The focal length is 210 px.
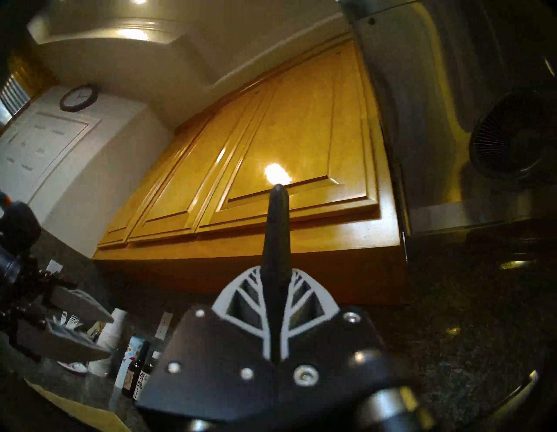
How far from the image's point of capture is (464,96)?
26.9 centimetres

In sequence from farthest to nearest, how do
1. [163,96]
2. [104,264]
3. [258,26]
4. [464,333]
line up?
[163,96] > [258,26] > [104,264] > [464,333]

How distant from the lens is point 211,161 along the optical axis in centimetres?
73.4

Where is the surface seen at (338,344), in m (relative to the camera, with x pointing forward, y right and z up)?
(0.062, 0.020, -0.041)

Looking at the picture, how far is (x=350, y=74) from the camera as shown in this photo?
59.6cm

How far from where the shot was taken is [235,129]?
0.81m

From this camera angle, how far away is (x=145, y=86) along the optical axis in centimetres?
127.5

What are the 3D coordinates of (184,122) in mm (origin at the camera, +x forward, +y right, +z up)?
(1462, -649, 661)

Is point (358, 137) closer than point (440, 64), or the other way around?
point (440, 64)

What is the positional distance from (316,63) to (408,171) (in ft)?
2.27

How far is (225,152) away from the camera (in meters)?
0.72

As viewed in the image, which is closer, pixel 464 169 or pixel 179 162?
pixel 464 169

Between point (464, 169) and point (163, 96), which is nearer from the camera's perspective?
point (464, 169)

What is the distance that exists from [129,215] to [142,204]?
9.7 cm

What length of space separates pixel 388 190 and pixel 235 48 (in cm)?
130.2

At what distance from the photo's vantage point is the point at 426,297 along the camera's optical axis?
0.42 meters

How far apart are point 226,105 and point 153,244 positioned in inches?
36.70

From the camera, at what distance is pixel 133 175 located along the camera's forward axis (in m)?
1.21

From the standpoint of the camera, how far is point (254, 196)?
46.9cm

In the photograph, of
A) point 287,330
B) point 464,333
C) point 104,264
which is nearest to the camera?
point 287,330

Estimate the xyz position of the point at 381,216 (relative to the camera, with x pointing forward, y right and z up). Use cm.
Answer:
(29.9, 15.6, -0.3)

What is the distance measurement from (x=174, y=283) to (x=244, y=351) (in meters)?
0.86

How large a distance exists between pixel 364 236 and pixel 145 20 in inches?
70.66
